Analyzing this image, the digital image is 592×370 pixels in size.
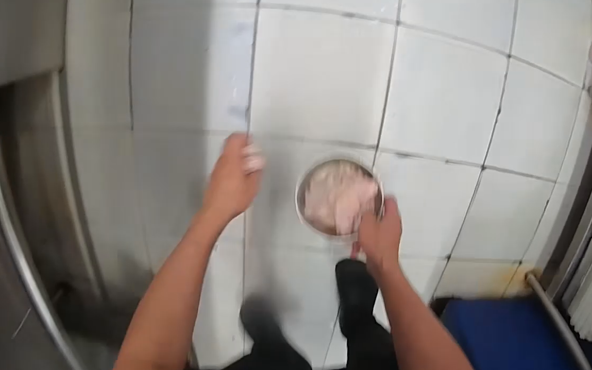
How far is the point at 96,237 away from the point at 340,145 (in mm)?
781

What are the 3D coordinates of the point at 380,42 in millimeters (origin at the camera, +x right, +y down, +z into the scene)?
(182, -312, 646)

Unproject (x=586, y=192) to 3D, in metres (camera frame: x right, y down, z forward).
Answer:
(0.890, 0.000, 0.705)

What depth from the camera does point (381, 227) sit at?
0.512 metres

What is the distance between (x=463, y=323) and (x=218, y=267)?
76.9cm

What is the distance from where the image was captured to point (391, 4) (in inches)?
23.89

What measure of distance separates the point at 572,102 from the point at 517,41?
0.267 m

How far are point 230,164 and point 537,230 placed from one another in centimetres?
96.1

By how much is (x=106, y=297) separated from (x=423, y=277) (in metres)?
1.067

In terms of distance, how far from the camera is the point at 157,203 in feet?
2.718

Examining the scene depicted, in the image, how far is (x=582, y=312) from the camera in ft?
2.017

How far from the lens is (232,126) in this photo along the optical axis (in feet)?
2.428

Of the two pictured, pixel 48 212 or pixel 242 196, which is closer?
pixel 242 196

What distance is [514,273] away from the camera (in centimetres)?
90.6

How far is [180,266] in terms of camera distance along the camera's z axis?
0.395 m

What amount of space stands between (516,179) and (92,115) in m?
1.169

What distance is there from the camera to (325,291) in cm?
88.2

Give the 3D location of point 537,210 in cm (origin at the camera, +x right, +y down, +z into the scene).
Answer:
(74.6, 6.4, 80.7)

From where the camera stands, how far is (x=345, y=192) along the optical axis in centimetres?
56.0
